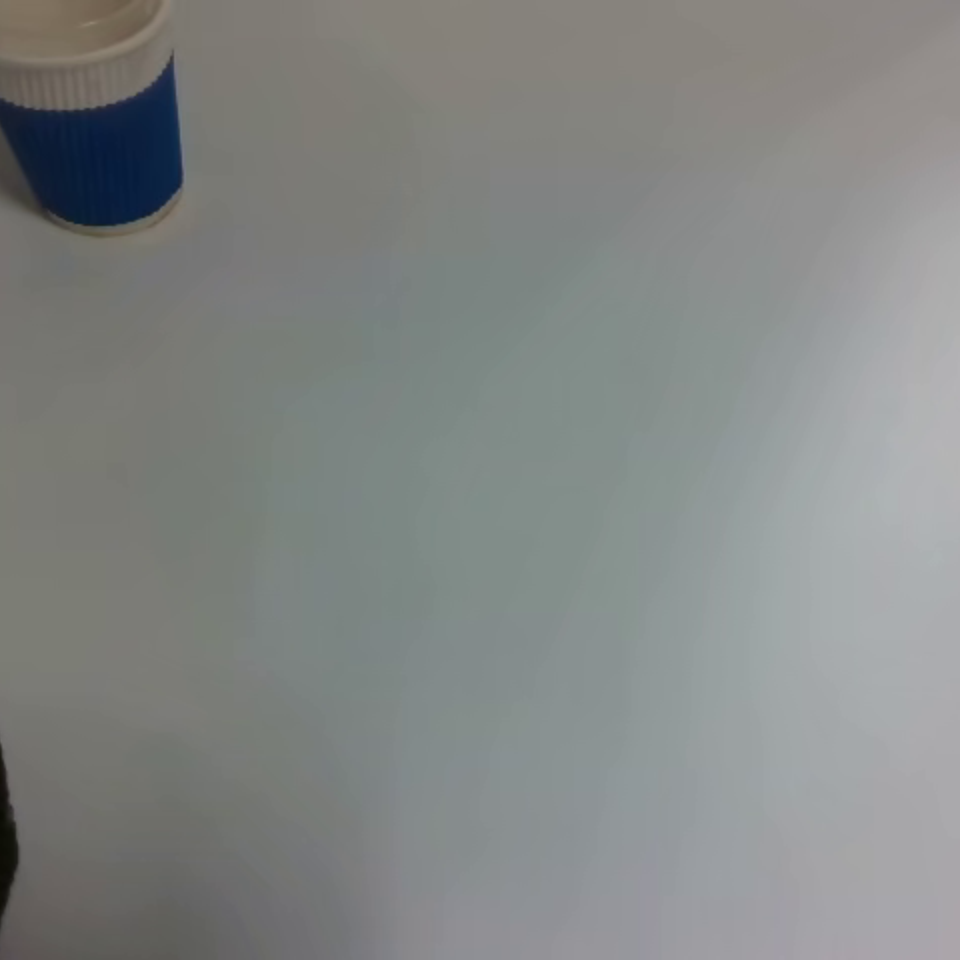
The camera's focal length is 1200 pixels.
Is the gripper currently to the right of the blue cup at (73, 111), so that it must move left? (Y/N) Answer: Y
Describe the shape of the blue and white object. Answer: round, tapering toward the bottom
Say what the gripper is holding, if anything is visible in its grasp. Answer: nothing visible
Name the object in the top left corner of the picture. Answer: a paper cup
